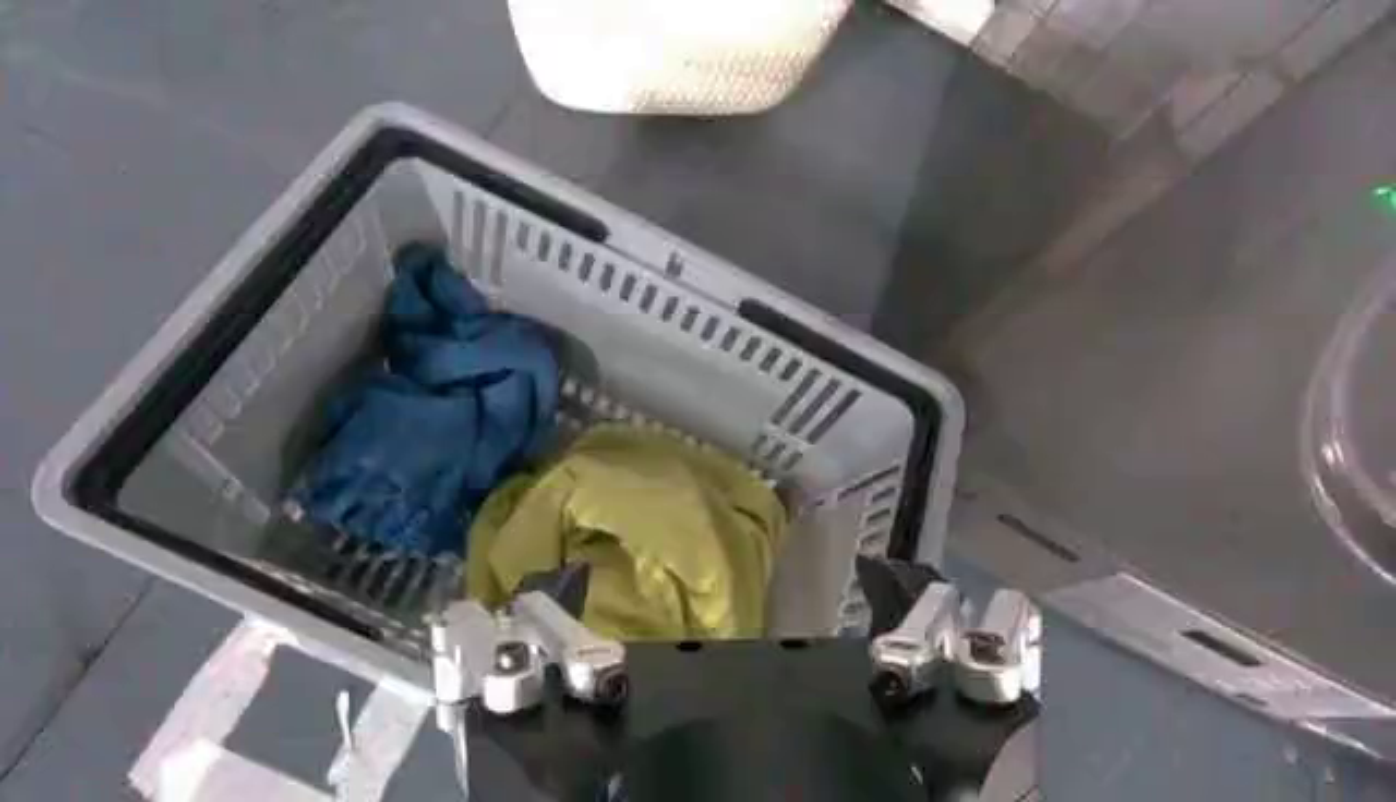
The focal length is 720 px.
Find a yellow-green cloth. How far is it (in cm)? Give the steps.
Pixel: (646, 508)
Endpoints: (488, 500), (770, 566)
Size in the image = √((770 - 488)² + (566 - 500)²) = 290 px
True size ≈ 22.0 cm
Distance from the camera = focal length × true size / size in the image = 720 × 22.0 / 290 = 54.6 cm
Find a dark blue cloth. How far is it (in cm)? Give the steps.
Pixel: (443, 419)
Endpoints: (380, 544), (488, 308)
Size in the image = √((488 - 380)² + (544 - 308)²) = 260 px
True size ≈ 19.3 cm
Distance from the camera = focal length × true size / size in the image = 720 × 19.3 / 260 = 53.4 cm
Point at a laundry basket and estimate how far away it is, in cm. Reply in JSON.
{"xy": [701, 354], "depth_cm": 54.9}
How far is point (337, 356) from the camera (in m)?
0.514
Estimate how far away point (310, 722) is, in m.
0.514
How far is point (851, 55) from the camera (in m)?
0.939
